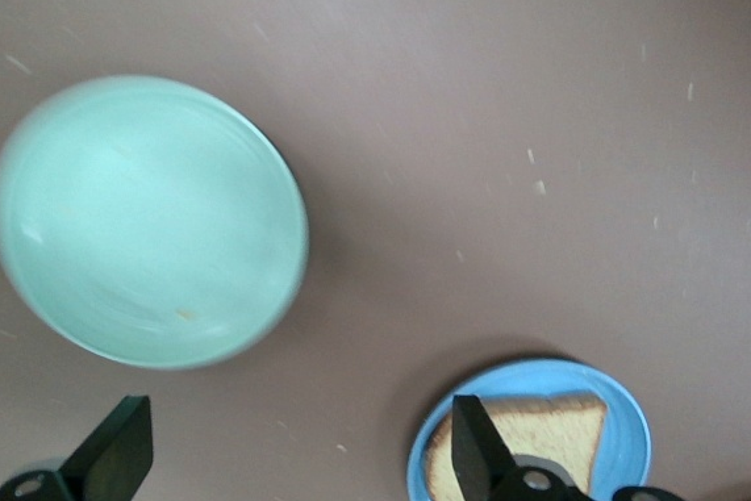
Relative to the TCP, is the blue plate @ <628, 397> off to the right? Yes
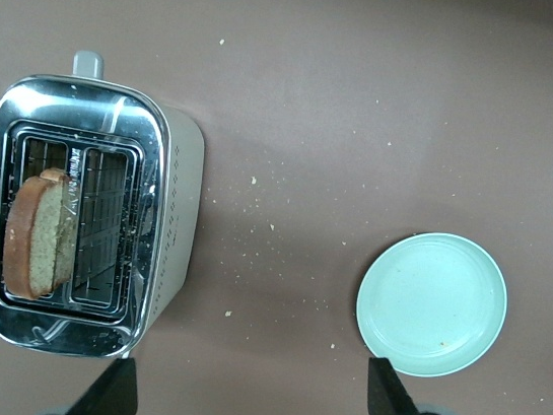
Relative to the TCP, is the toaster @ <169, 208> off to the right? No
